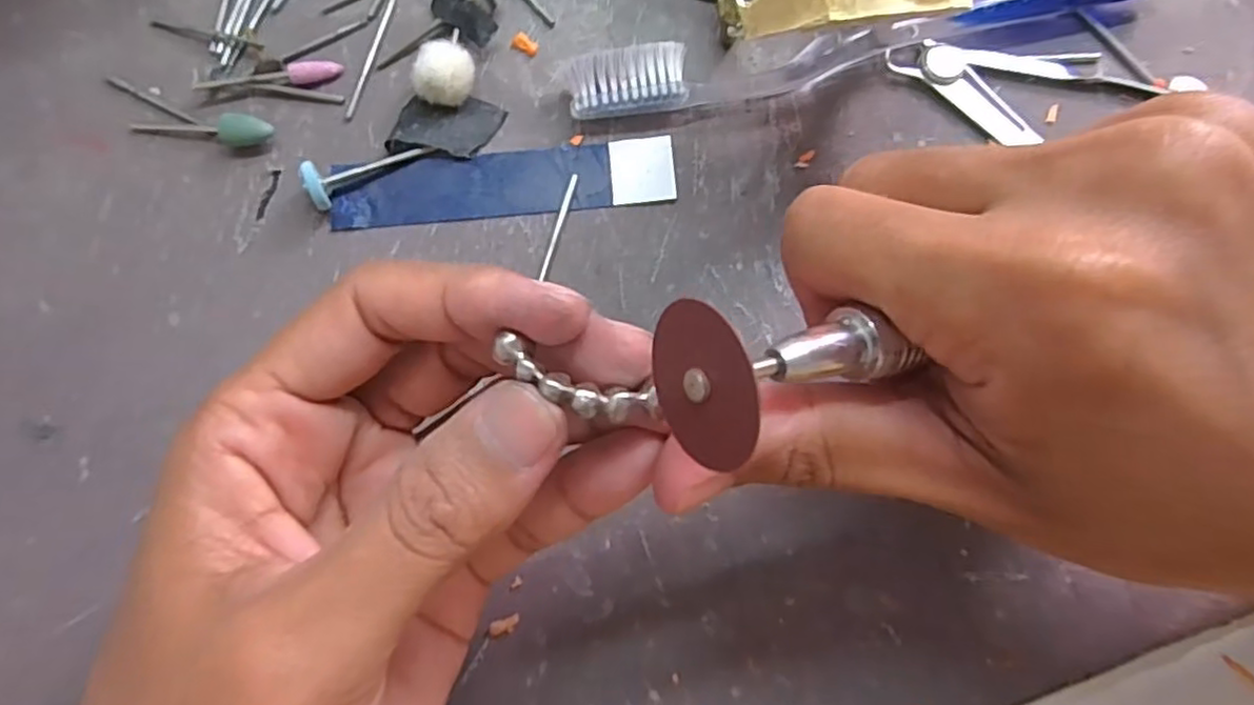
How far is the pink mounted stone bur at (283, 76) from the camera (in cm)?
22.2
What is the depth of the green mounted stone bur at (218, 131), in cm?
21.8
